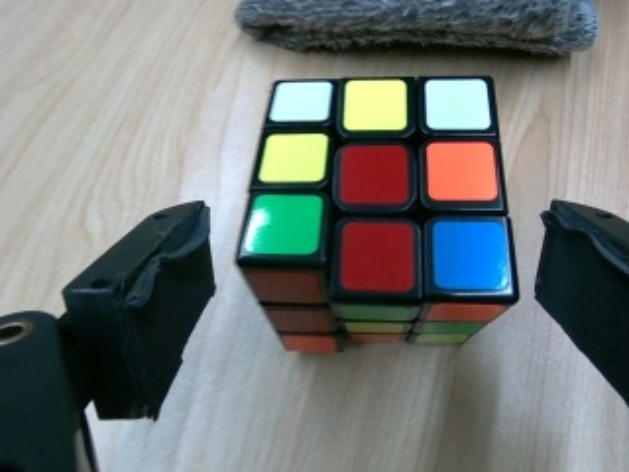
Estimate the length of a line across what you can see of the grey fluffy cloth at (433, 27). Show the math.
Real size ≈ 14.7 cm
Opposite edges: (242, 27), (596, 27)
Size in pixels = 596 − 242 = 354 px
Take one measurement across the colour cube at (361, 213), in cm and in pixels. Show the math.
Real size ≈ 5.1 cm
Opposite edges: (244, 219), (505, 206)
Size in pixels = √((505 − 244)² + (219 − 206)²) = 261 px
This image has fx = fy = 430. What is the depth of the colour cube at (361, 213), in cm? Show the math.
Distance = focal length × real size ÷ size in pixels = 430 × 5.1 ÷ 261 = 8.4 cm
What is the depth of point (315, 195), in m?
0.09
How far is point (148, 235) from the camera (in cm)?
8.4
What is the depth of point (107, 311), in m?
0.07
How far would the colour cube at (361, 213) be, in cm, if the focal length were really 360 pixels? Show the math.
Distance = focal length × real size ÷ size in pixels = 360 × 5.1 ÷ 261 = 7.0 cm
